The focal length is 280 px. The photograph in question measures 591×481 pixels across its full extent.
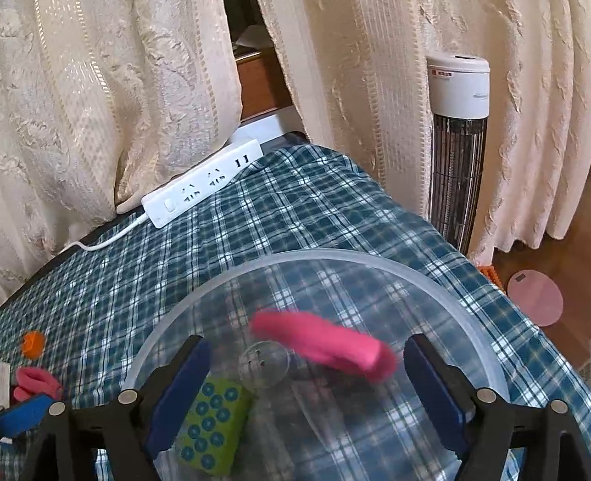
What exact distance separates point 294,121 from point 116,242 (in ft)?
1.181

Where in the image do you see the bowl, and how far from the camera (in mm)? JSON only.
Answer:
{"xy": [353, 255], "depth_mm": 185}

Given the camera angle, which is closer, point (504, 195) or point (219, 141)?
point (219, 141)

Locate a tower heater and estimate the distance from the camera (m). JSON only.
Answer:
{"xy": [459, 144], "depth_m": 0.412}

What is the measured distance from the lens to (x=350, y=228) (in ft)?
0.829

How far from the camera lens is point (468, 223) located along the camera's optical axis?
548mm

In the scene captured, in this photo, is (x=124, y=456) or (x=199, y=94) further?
(x=199, y=94)

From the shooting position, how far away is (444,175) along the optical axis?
0.461m

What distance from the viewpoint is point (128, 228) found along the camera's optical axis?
0.347 metres

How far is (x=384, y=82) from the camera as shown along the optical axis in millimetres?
341

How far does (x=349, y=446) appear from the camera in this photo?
0.401ft

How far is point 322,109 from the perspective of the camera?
1.439ft

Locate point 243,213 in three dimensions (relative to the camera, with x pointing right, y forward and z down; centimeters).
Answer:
(-6.0, 32.5, -3.1)

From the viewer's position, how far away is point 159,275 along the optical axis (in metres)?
0.280

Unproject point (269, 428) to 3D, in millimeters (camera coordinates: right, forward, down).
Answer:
(-17, 141, 111)

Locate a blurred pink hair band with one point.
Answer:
(326, 344)

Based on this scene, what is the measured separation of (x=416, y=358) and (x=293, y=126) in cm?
46.9

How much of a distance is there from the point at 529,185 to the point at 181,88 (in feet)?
3.419

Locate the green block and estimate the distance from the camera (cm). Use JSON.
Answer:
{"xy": [213, 429], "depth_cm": 13.3}

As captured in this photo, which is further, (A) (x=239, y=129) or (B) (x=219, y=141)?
(A) (x=239, y=129)

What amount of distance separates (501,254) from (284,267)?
1161 mm
